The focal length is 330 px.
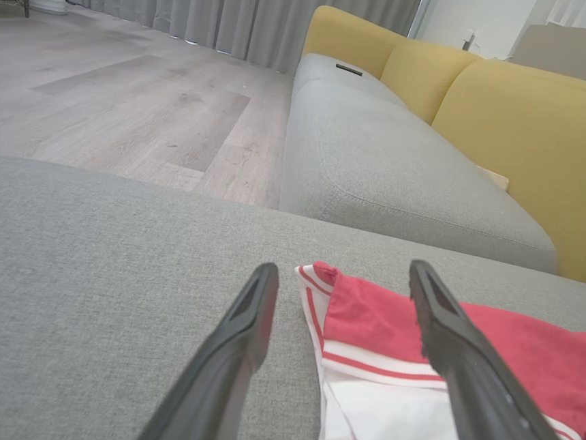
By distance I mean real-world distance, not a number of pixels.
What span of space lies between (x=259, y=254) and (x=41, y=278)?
0.14 metres

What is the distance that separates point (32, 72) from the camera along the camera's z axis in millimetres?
1533

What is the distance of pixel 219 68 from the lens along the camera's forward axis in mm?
2715

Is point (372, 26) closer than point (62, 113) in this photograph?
No

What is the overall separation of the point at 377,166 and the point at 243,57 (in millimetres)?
3209

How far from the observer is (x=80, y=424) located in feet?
0.47

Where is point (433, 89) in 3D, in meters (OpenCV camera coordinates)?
(0.675, -0.634, 1.563)

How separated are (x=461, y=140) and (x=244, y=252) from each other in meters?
1.20

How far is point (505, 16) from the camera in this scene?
1.64 m

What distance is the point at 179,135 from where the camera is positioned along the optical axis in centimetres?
140.3

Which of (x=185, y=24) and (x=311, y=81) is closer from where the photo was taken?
(x=311, y=81)

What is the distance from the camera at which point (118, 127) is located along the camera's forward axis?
4.300ft

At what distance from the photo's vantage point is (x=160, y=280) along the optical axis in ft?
0.74

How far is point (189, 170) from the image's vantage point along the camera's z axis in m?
1.18

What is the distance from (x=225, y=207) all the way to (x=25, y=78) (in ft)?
5.19

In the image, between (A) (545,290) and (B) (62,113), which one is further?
(B) (62,113)

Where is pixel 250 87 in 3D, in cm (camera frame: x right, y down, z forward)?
(-29.2, -93.3, 248.1)
